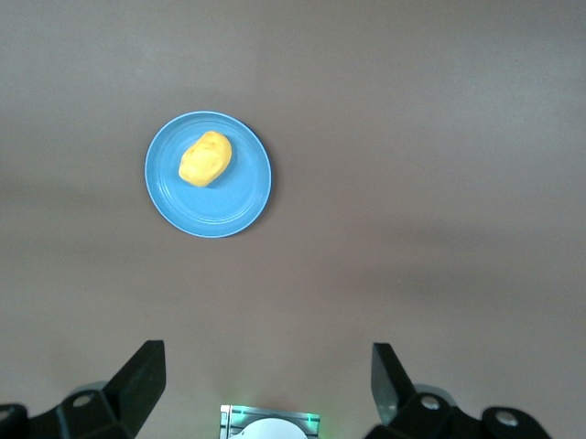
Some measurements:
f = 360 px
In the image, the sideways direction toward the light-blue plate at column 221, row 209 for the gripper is left.
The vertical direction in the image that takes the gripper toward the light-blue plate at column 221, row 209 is up.
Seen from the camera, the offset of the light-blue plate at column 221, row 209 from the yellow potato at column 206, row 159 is 0.3 in to the right, 2.9 in down and 2.5 in forward.
